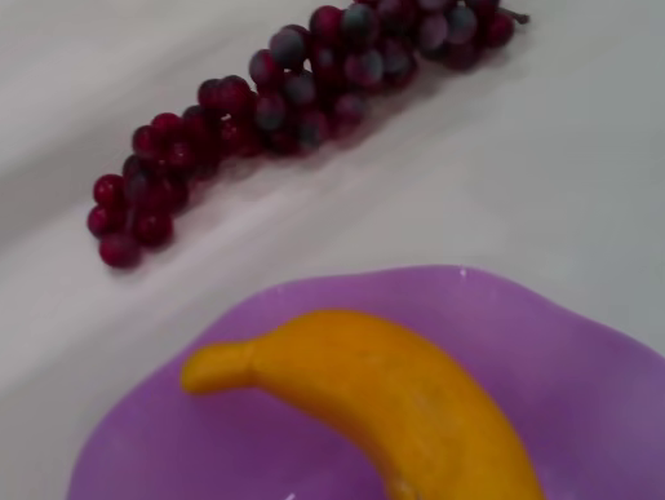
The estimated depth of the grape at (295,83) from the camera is 38.3 centimetres.
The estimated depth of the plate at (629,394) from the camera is 25.2 centimetres.
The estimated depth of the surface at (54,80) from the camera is 46.1 centimetres.
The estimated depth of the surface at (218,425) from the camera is 26.6 centimetres.
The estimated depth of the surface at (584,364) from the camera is 25.7 centimetres.
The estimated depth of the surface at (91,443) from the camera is 25.4 centimetres.
